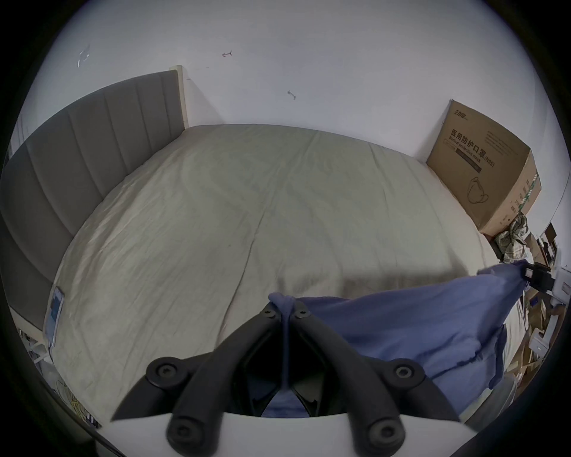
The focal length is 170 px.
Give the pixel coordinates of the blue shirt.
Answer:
(401,325)

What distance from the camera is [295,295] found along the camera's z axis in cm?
24.2

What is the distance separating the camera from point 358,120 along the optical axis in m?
0.71

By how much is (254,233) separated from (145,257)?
240mm

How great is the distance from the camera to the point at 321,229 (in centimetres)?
34.1

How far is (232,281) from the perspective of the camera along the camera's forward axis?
0.25 meters

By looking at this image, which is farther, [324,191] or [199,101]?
[199,101]

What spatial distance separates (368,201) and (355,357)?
0.44 meters

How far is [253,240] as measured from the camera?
0.31m

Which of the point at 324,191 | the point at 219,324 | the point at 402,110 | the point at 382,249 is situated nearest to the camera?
the point at 219,324

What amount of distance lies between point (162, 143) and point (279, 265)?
76.0 cm

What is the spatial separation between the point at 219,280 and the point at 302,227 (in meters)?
0.19

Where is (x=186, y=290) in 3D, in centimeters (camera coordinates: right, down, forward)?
(-16.3, 10.0, 23.4)

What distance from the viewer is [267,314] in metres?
0.09

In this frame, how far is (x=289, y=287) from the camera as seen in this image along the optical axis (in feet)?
0.82

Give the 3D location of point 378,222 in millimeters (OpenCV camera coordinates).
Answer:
(222, -15, 365)

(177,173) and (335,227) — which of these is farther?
(177,173)

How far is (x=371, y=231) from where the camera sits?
344mm
